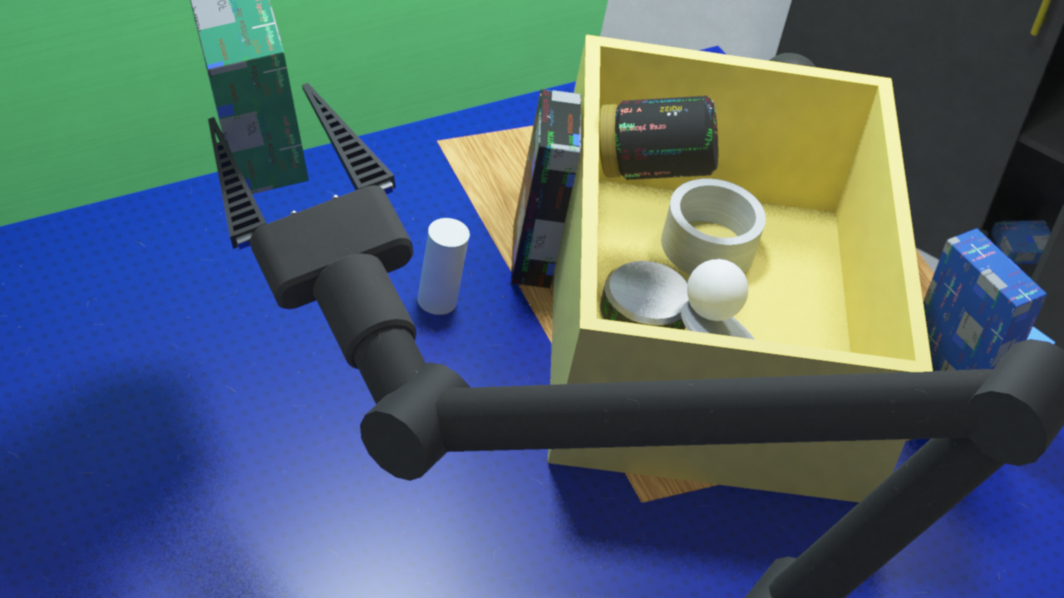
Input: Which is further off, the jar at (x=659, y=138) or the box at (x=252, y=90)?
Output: The more distant is the jar.
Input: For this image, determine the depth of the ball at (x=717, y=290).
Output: Somewhere near 1.99 metres.
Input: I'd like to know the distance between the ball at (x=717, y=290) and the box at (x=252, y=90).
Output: Approximately 0.52 metres.
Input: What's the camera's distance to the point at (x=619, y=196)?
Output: Close to 2.19 metres.
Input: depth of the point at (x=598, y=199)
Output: The point at (x=598, y=199) sits about 2.18 metres away.
